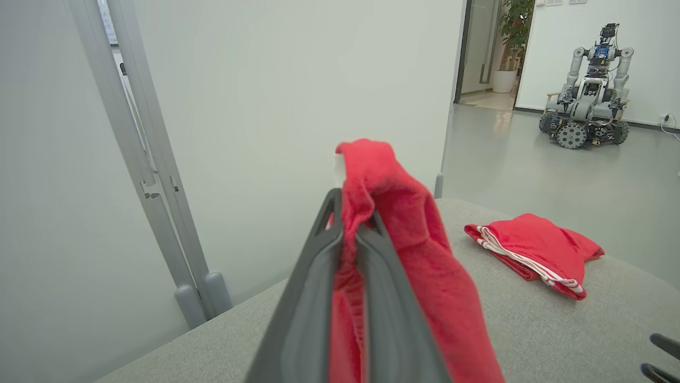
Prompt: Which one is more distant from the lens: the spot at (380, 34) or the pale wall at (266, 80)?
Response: the spot at (380, 34)

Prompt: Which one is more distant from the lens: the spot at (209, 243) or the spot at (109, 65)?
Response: the spot at (209, 243)

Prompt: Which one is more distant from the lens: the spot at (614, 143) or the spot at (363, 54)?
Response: the spot at (614, 143)

